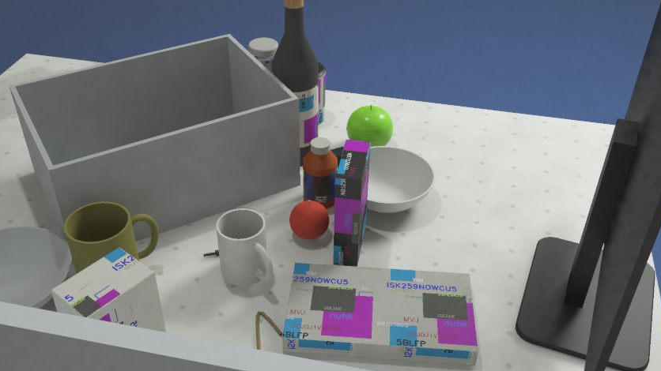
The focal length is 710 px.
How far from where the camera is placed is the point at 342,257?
1.047 metres

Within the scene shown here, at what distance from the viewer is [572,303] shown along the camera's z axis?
985 millimetres

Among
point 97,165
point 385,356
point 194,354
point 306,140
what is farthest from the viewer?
point 306,140

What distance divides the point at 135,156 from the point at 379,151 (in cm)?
41.6

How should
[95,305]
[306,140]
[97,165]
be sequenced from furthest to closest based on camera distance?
[306,140]
[97,165]
[95,305]

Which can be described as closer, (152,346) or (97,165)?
(152,346)

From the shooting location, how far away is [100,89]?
120.3 centimetres

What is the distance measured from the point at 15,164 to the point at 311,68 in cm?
55.1

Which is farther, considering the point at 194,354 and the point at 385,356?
the point at 385,356

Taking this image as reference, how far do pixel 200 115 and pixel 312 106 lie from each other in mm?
257

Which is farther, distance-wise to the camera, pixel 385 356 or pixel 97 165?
pixel 97 165

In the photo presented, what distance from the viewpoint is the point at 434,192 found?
1.200 metres

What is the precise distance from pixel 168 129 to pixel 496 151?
0.600 metres

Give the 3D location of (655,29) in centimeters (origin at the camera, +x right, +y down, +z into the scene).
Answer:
(45.5, -21.9, 100.3)

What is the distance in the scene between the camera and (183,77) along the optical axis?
4.177 ft

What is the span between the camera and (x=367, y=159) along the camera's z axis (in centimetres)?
100.7

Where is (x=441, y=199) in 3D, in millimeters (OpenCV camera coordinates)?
(184, 23, 1185)

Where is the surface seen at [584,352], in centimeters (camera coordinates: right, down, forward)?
(32.8, 21.6, 92.2)

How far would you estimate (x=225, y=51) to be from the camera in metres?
1.289

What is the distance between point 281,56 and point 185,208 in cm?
28.5

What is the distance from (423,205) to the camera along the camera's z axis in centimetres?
117.1

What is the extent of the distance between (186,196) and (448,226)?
413mm

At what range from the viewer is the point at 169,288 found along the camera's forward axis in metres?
1.015
